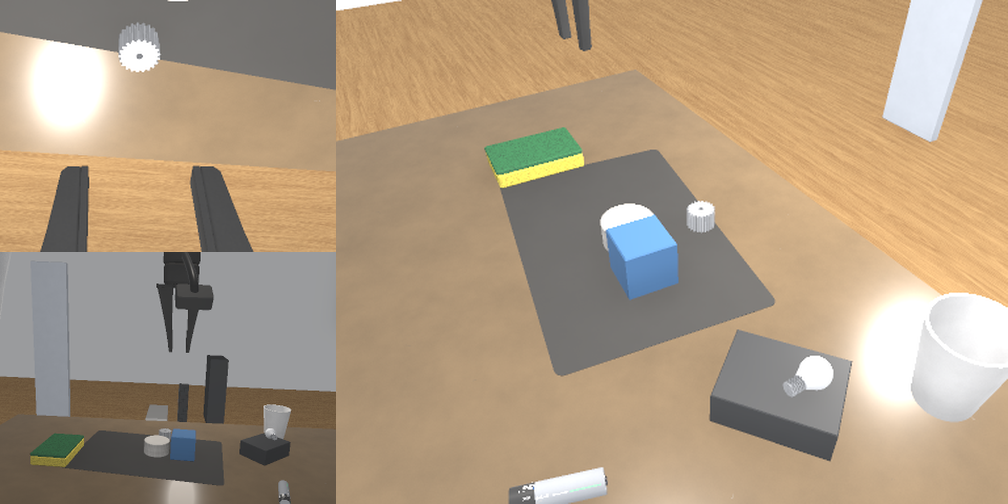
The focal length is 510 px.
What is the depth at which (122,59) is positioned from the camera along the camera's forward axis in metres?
0.380

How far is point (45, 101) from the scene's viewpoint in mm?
434

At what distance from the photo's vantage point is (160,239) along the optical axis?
6.599ft

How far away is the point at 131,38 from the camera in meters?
0.374

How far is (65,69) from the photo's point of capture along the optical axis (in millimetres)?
411

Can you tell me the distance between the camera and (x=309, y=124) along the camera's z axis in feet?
1.568

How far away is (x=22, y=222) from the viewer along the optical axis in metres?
1.883

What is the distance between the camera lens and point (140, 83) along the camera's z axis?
0.429 meters
